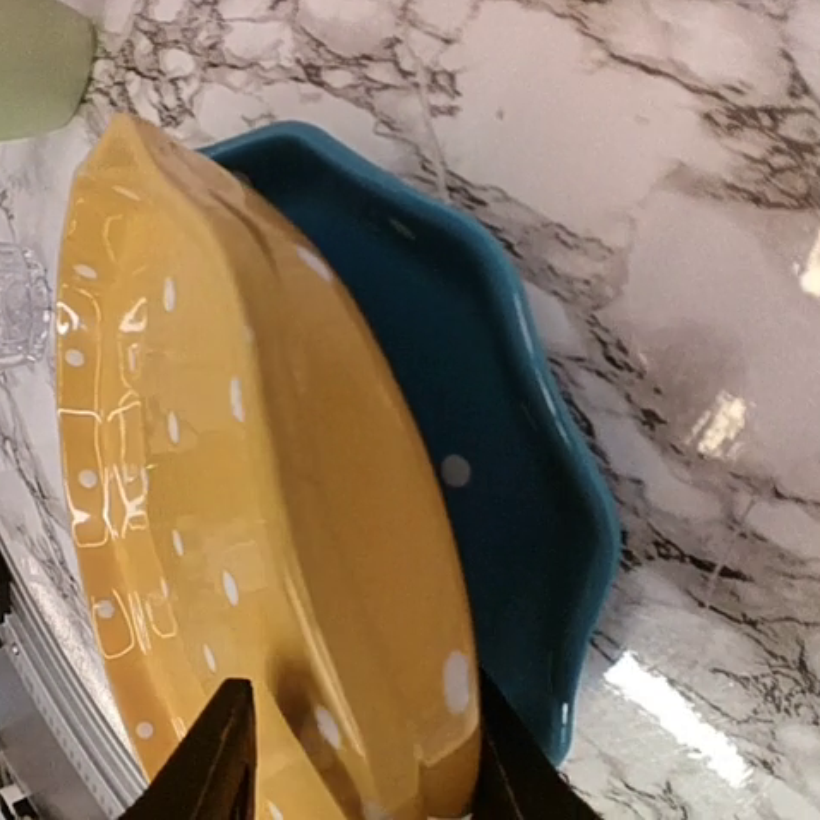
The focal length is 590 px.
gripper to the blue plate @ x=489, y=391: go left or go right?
right
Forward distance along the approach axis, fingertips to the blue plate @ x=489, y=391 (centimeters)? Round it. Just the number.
4
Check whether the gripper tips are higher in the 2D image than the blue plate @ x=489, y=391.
no
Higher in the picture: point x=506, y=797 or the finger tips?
the finger tips
